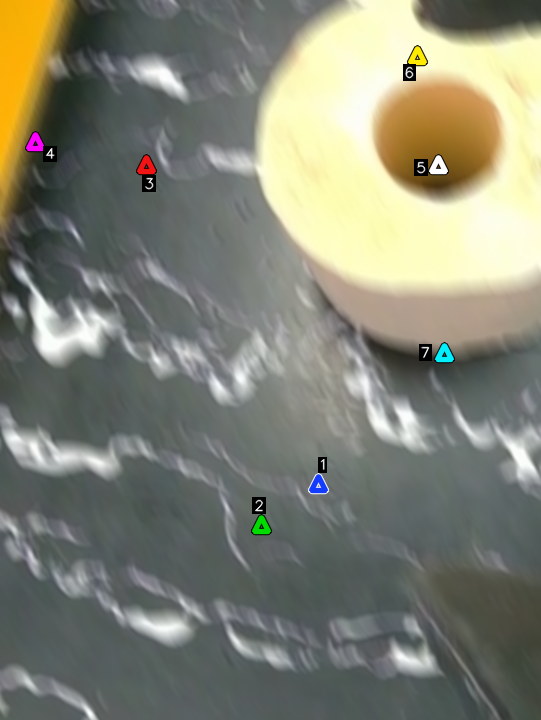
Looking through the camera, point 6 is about 27.4 cm away.
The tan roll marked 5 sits 34.0 cm from the camera.
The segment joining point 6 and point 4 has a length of 20.8 cm.
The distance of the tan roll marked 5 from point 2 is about 16.0 cm.
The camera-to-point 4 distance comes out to 41.2 cm.
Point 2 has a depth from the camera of 36.5 cm.
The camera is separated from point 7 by 36.0 cm.
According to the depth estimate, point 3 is 40.0 cm from the camera.
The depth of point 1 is 36.4 cm.
